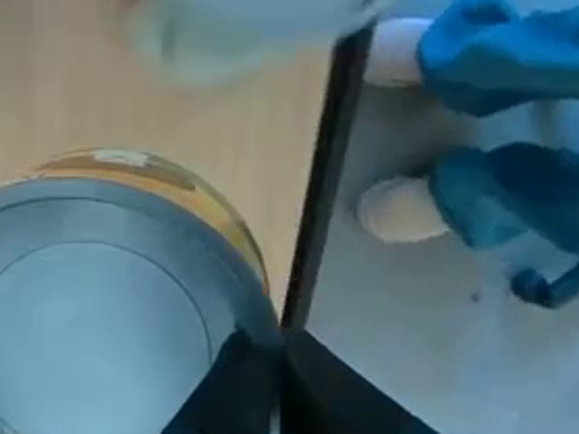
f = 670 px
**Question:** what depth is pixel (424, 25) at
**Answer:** 1091 millimetres.

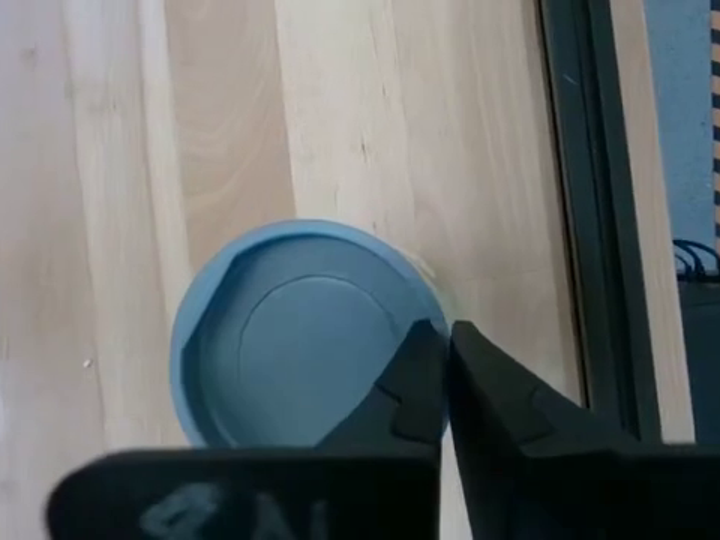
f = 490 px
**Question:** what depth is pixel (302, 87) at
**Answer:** 187 millimetres.

